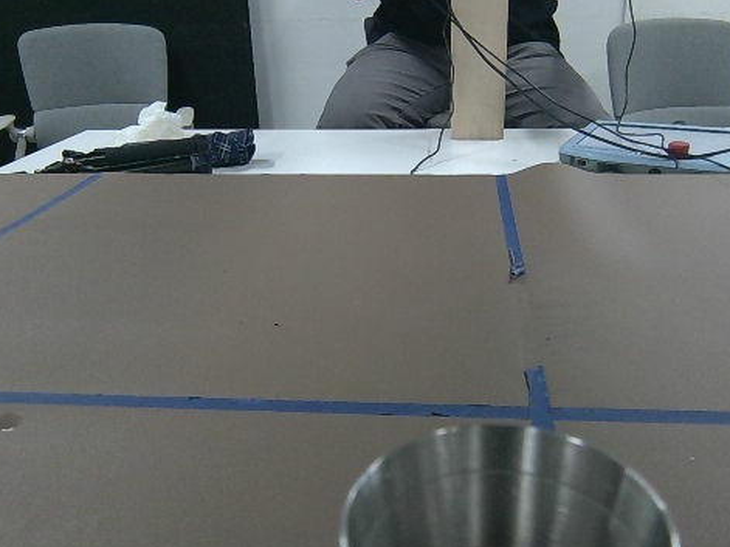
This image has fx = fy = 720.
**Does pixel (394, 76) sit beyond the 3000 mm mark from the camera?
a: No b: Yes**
a

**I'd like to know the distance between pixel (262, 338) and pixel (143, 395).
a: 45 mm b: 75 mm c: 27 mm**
b

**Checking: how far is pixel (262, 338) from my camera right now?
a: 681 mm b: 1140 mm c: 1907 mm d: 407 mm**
d

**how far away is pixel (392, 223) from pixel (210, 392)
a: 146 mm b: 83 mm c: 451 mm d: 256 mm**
d

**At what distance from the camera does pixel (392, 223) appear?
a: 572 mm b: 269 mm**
a

